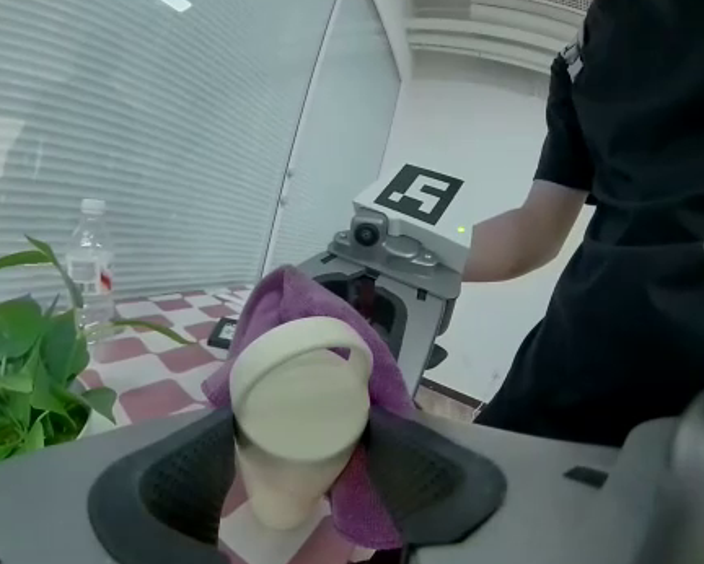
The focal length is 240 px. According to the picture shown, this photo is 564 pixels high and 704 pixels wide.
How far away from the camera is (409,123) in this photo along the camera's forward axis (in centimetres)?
184.4

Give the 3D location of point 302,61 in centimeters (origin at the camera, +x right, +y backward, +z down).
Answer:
(-14.2, -71.1, -81.1)

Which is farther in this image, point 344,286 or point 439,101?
point 439,101

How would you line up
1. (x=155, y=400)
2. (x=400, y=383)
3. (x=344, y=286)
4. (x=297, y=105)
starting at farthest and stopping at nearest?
(x=297, y=105) → (x=155, y=400) → (x=344, y=286) → (x=400, y=383)

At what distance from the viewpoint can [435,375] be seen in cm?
199.4

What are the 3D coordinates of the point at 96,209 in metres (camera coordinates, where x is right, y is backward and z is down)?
(-0.315, -0.202, -0.097)

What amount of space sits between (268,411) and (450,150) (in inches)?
86.58

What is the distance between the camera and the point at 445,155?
5.969ft

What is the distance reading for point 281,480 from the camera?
0.076 m

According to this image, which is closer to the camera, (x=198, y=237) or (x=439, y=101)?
(x=198, y=237)

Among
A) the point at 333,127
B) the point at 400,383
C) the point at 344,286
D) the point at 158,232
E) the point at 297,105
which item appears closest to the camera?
the point at 400,383

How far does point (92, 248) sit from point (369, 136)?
5.300 ft

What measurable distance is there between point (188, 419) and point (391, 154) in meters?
2.135

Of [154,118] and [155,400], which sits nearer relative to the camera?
[155,400]

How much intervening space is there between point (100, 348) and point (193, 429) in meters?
0.397

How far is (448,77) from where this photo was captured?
1.802 m

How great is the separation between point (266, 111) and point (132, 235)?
1.828ft

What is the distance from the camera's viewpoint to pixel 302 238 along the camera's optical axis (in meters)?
1.102

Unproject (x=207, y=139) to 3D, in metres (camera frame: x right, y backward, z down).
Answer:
(-0.360, -0.517, -0.381)

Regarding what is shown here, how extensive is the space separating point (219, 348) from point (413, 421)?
0.419 metres

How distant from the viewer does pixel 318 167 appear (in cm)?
104.5

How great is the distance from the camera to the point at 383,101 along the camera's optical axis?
5.062ft

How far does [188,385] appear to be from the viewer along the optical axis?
278 millimetres
